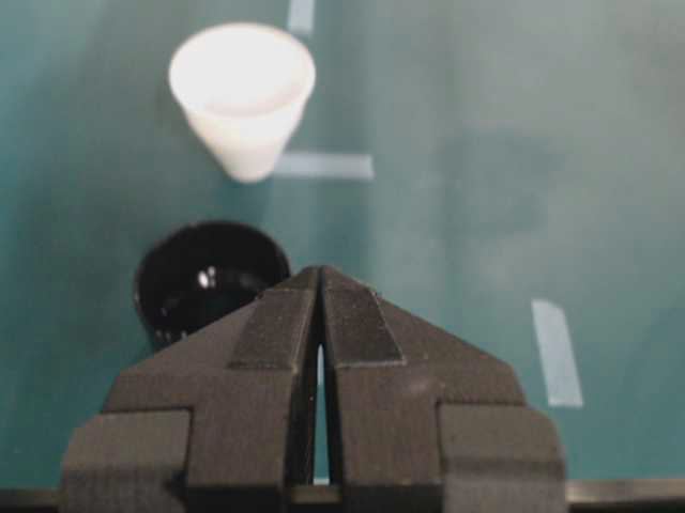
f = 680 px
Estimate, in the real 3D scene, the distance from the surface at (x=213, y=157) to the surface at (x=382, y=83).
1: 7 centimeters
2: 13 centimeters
2
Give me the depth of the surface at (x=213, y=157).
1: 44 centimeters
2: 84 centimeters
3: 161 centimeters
1
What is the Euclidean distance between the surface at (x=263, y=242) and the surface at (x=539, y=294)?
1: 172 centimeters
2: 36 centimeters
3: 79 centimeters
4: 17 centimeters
4
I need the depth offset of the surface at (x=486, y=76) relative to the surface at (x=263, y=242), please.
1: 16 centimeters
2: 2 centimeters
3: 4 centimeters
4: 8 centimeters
1
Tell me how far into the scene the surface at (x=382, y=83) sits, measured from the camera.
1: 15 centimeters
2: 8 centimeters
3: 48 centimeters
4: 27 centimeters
3
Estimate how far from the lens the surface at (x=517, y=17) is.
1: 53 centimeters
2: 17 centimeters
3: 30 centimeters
1
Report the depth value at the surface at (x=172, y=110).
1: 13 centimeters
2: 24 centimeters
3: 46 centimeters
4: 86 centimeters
3
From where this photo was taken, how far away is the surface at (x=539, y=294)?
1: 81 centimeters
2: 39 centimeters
2
